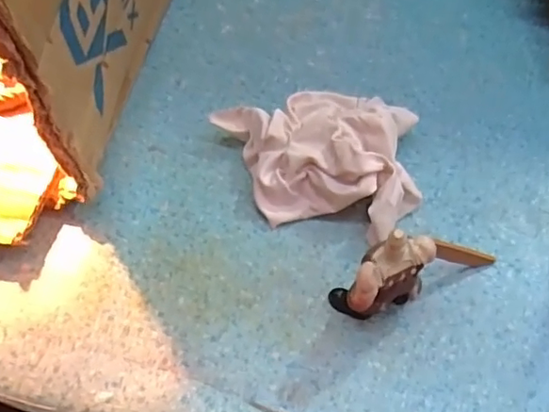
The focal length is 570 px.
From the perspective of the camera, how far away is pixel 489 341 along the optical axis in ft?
0.768

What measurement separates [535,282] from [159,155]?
0.189 metres

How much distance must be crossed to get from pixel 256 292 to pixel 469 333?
0.093 metres

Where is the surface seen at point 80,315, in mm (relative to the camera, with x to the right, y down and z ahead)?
(-82, 46, 248)

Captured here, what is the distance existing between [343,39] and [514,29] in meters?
0.101

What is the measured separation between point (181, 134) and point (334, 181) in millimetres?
90

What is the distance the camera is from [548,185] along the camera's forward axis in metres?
0.271

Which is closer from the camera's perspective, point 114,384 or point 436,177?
point 114,384

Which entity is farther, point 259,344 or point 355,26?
point 355,26

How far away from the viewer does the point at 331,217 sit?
0.270m

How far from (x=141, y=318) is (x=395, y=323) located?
0.108 metres

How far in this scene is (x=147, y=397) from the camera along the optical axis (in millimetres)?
231

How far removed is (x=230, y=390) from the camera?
0.231 meters

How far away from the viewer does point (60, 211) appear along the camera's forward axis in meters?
0.276

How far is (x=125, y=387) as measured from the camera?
0.765ft

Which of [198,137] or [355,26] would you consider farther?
[355,26]

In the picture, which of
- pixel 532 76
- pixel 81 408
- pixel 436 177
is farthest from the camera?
pixel 532 76

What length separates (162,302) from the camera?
252mm

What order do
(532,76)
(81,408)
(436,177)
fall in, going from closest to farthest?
(81,408) < (436,177) < (532,76)

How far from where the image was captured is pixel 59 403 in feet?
0.763

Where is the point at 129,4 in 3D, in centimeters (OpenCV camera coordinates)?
(-7.2, -10.0, 29.1)

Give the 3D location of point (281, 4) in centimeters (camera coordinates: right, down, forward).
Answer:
(0.4, -12.2, 34.7)

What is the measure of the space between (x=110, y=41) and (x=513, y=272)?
0.215 m
